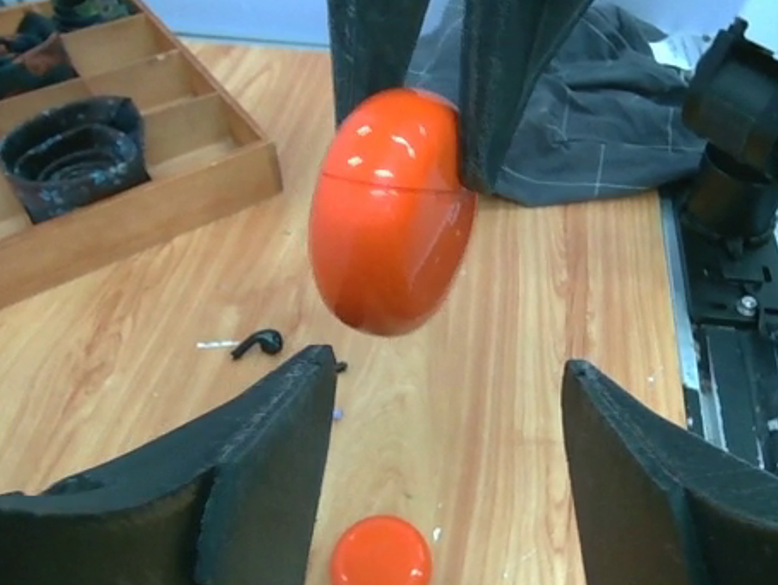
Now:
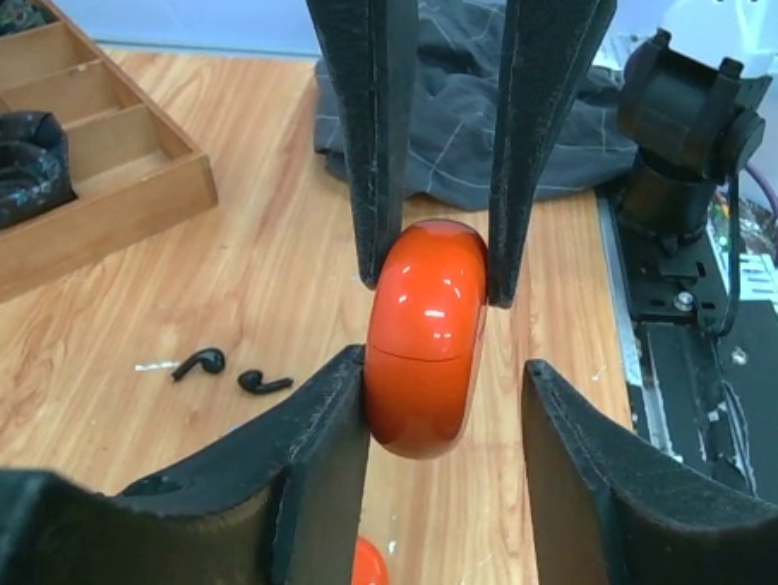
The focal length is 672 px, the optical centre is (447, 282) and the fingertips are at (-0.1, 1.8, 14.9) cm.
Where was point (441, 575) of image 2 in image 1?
[484, 565]
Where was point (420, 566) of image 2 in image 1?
[464, 555]
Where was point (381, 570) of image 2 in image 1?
[424, 556]
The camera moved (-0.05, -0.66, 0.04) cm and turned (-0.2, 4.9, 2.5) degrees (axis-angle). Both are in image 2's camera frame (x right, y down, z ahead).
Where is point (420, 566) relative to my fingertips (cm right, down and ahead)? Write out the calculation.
Same point in image 1: (464, 555)
Lens distortion: small
Corrected for the turn = (464, 555) rotated by (0.2, -4.9, -2.5) degrees = (418, 553)
Disparity in y = 553 − 566 = -13 px
Pixels from centre = 553 − 282 = 271 px
Depth = (focal length × move down − pixels from centre × move ahead) / disparity = (672 × (-0.66) − 271 × 0.04) / (-13) = (-443.52 − 10.84) / (-13) = -454.36 / (-13) = 35.0 cm
Right of the camera = (x − centre x) × depth / focal length = (420 − 447) × 35.0 / 672 = -1.4 cm
Down from the camera = (y − centre y) × depth / focal length = (566 − 282) × 35.0 / 672 = 14.8 cm
From the fingertips = (right, down, depth) − fingertips = (-1.4, 14.8, 35.0) − (-0.1, 1.8, 14.9) = (-1.3, 13.0, 20.1) cm
If I closed now, would that point be between the fingertips? no
